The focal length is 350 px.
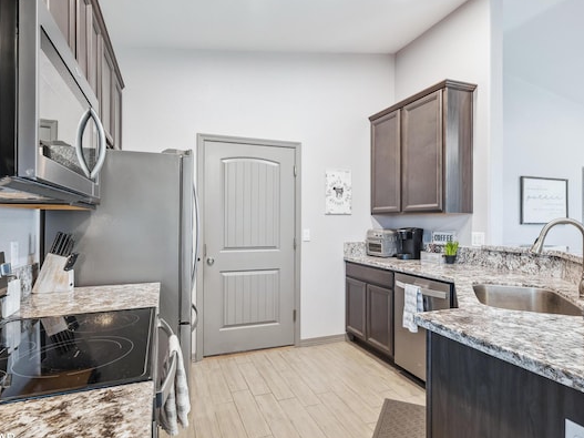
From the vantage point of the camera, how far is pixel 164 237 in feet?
6.90

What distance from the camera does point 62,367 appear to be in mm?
867

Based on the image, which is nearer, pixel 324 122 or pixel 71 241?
pixel 71 241

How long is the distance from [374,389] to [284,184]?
1.96 metres

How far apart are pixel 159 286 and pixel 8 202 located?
830mm

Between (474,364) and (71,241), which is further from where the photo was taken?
(71,241)

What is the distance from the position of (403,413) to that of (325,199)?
2.04 metres

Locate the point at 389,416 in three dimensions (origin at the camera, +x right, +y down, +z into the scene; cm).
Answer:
(63, 127, 223)

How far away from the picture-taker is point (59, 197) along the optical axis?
1.16 meters

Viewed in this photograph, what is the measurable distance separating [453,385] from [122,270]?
1.78 m

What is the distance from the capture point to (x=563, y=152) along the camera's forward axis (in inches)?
178

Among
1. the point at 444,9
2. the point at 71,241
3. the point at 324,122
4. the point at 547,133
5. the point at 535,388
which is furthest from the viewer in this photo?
the point at 547,133

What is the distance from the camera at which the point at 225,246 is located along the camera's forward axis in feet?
10.7

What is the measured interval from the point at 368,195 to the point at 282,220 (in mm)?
1016

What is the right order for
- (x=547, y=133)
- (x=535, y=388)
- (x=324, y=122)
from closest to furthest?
1. (x=535, y=388)
2. (x=324, y=122)
3. (x=547, y=133)

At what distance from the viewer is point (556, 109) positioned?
4520 mm

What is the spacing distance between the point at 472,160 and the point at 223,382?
268cm

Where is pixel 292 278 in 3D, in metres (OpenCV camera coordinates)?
(0.00, 0.60, 3.49)

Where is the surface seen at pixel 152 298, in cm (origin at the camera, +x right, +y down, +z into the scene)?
(-67, 38, 166)

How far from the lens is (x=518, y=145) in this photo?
423 centimetres

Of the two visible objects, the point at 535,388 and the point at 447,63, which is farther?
the point at 447,63

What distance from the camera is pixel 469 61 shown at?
2929 millimetres

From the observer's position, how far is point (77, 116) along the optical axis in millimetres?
1108
